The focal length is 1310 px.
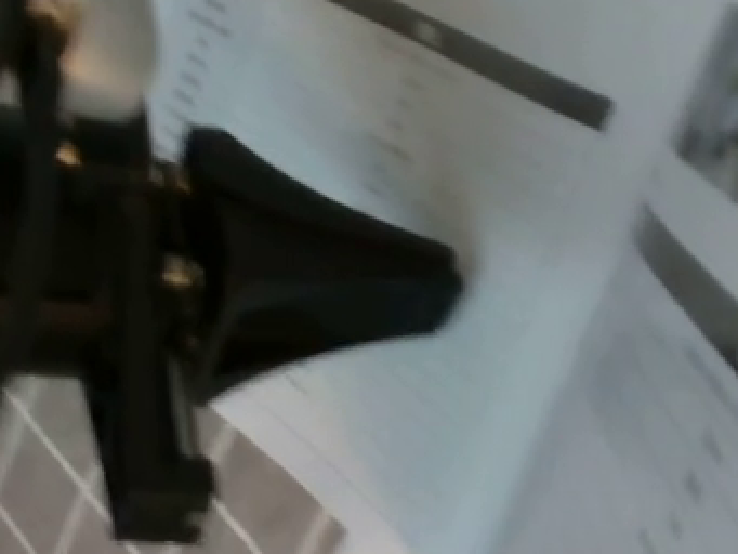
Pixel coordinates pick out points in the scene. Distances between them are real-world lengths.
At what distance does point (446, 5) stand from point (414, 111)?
2.9cm

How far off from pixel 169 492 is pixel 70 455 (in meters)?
0.215

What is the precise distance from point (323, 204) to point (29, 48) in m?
0.104

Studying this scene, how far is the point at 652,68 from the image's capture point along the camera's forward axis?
1.010 feet

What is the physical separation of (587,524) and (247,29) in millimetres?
190

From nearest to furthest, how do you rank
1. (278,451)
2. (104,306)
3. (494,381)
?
1. (104,306)
2. (494,381)
3. (278,451)

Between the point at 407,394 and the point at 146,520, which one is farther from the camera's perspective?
the point at 407,394

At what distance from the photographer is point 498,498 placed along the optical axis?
333 mm

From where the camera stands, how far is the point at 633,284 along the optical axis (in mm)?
310

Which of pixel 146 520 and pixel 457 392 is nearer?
pixel 146 520

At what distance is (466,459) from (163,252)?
100 millimetres

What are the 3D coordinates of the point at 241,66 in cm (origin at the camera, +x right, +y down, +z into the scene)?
(-4.0, -6.6, 41.2)

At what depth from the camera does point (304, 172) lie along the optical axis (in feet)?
1.280

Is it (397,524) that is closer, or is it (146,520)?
(146,520)

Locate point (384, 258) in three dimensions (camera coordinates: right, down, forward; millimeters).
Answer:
(4, -4, 319)

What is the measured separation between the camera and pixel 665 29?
1.004ft

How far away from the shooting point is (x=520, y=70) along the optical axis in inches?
13.06

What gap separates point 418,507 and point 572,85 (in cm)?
11.7

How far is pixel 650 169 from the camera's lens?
310 millimetres

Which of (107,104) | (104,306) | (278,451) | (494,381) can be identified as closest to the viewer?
(107,104)

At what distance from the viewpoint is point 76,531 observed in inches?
18.03

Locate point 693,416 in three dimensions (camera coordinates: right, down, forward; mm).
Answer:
(70, 30, 293)

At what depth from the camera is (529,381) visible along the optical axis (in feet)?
1.077
